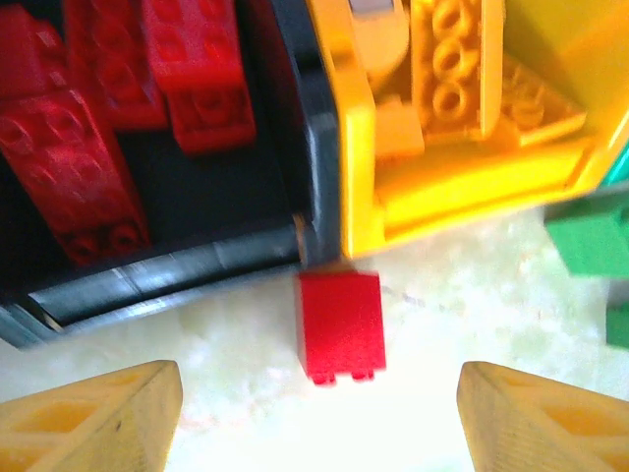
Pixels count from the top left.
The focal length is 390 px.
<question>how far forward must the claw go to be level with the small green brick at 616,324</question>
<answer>Roughly 8.4 cm</answer>
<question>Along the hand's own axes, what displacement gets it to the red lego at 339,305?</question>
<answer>Right by 0.8 cm, down by 2.5 cm, forward by 5.0 cm</answer>
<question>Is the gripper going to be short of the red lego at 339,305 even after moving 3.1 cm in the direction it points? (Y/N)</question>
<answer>Y</answer>
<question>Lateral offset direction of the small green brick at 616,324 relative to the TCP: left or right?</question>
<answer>Right</answer>
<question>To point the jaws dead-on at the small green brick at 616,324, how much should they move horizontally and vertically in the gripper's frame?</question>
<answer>Right by 15.3 cm, down by 6.3 cm</answer>
